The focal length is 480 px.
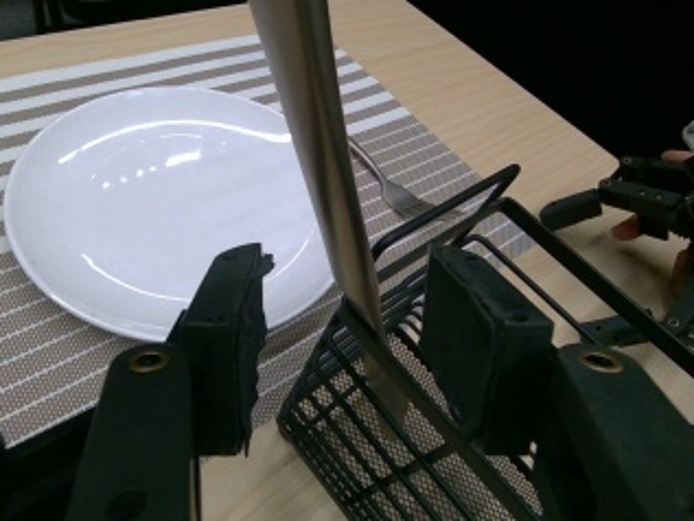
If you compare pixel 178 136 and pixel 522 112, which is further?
pixel 522 112

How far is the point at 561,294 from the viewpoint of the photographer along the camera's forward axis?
33.2 centimetres

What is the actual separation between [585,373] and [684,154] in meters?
0.320

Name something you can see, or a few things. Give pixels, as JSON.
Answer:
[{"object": "knife", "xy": [318, 163]}]

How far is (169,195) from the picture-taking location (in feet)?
0.939

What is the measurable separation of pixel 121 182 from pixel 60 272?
75 millimetres

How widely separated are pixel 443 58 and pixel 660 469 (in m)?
0.490

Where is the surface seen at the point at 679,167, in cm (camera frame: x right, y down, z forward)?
(20.9, -5.9, 31.7)

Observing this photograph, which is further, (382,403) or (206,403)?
(382,403)

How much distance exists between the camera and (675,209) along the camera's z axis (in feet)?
1.015

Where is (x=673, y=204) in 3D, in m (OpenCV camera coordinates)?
(0.200, -0.034, 0.309)

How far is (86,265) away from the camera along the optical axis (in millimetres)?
241

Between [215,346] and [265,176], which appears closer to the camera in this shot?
[215,346]

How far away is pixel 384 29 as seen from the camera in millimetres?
490

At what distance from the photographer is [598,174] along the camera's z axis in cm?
43.0

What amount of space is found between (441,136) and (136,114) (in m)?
0.239

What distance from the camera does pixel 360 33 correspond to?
1.551ft

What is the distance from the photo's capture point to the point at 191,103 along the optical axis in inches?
12.81
